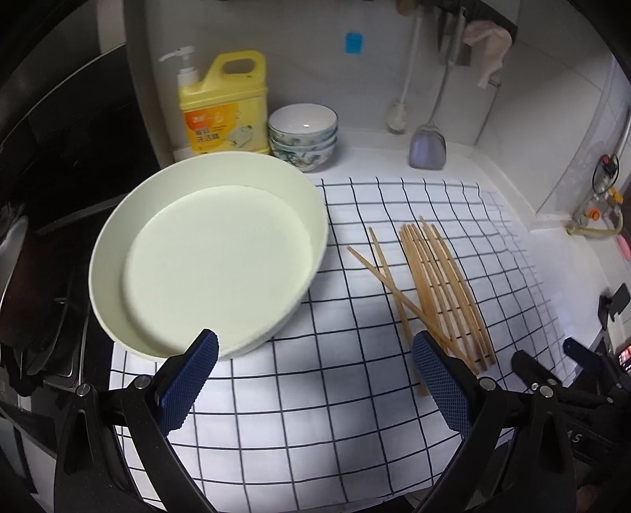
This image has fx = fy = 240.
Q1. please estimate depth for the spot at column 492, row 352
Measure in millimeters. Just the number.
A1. 248

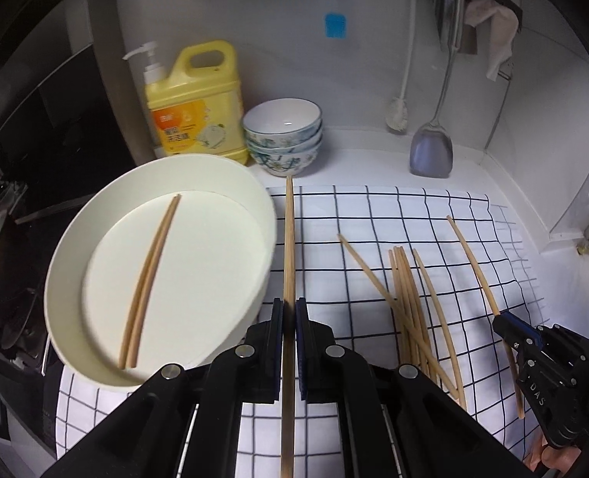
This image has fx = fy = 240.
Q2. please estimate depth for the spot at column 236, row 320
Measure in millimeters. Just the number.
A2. 148

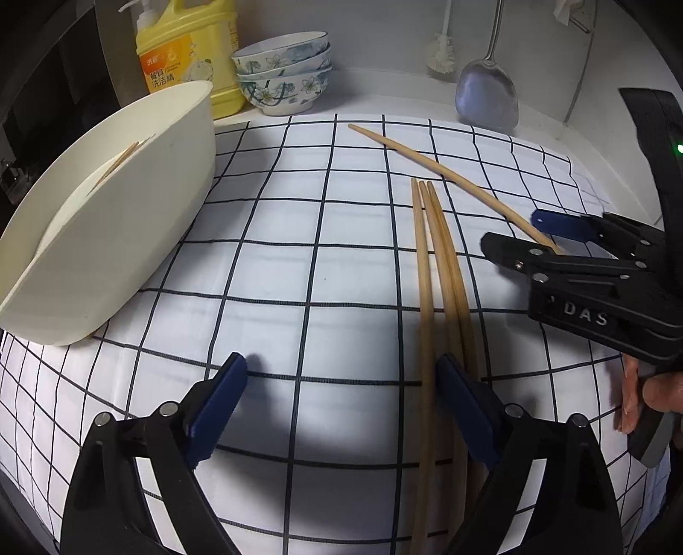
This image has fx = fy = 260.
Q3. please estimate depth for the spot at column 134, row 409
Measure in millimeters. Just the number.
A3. 96

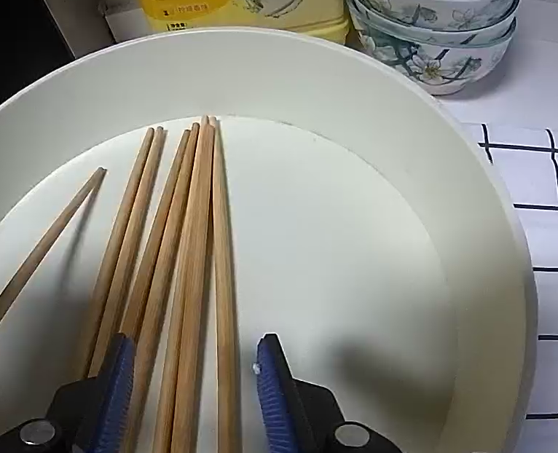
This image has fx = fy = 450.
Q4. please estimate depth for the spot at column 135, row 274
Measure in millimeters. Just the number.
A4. 209

